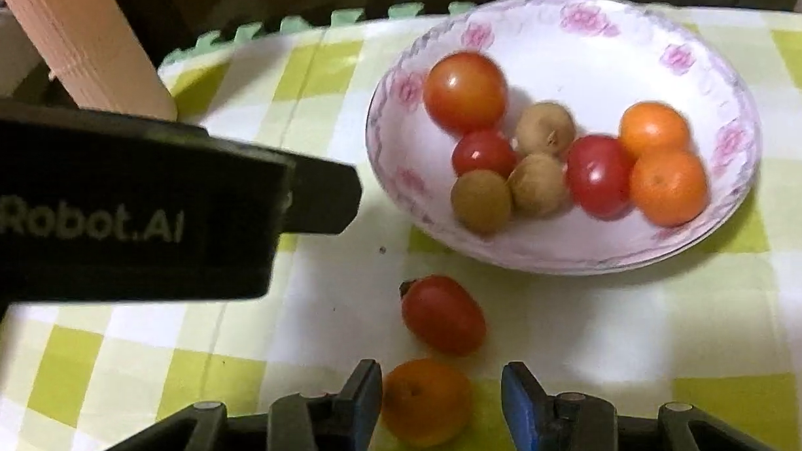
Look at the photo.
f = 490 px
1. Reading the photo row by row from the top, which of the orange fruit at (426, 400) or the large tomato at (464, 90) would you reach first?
The large tomato
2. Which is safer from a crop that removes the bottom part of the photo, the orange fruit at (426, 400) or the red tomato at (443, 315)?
The red tomato
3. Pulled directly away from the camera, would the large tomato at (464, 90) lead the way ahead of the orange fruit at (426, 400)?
Yes
